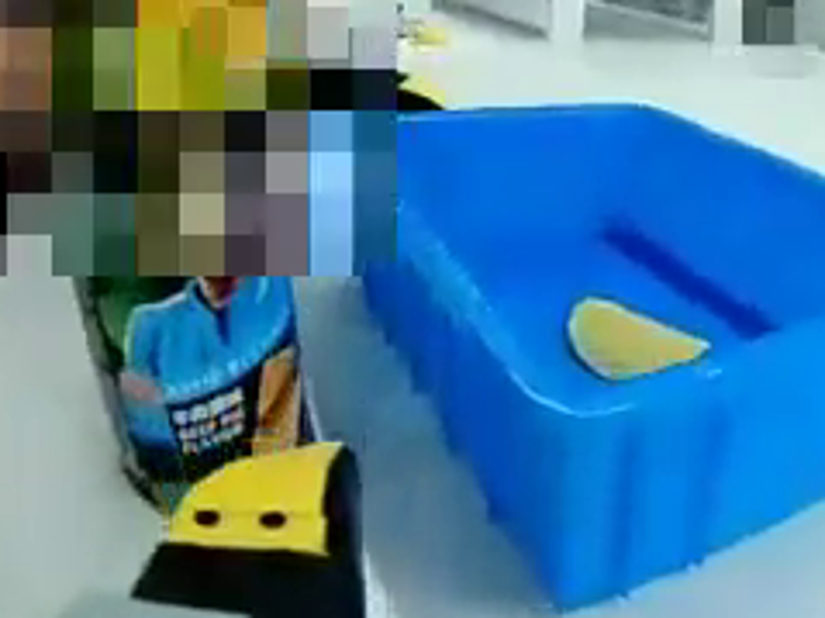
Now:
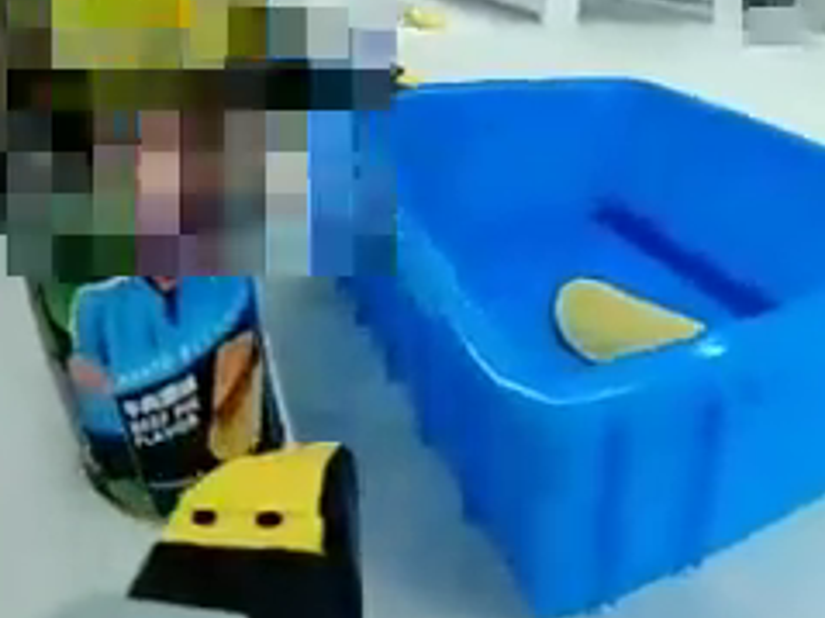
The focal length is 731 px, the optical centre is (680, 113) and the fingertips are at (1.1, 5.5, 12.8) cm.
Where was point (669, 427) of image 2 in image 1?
[677, 438]
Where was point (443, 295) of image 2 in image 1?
[471, 314]
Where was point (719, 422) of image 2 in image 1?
[723, 434]
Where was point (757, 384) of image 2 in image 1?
[757, 400]
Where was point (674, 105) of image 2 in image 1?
[678, 132]
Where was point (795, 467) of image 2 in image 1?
[792, 476]
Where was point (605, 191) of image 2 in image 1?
[613, 212]
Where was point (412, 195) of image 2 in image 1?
[434, 214]
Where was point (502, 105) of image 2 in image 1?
[515, 130]
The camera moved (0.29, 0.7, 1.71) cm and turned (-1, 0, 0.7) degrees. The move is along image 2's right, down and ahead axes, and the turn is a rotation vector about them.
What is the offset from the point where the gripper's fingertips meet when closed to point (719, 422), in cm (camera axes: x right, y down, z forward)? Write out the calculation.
Match in image 1: (723, 434)
Lens distortion: too large to triangulate
Estimated depth ≈ 13.7 cm
Right of the camera ≈ 0.8 cm
Down from the camera ≈ 6.2 cm
Offset = (right, down, depth) - fingertips = (0.8, 6.2, 13.7) - (1.1, 5.5, 12.8) = (-0.3, 0.7, 0.9) cm
If I closed now, would that point be between the fingertips? maybe
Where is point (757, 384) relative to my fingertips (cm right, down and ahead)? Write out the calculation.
Match in image 1: (757, 400)
Lens distortion: too large to triangulate
Estimated depth ≈ 13.9 cm
Right of the camera ≈ 1.5 cm
Down from the camera ≈ 5.5 cm
Offset = (right, down, depth) - fingertips = (1.5, 5.5, 13.9) - (1.1, 5.5, 12.8) = (0.4, 0.0, 1.1) cm
If I closed now, would that point be between the fingertips? maybe
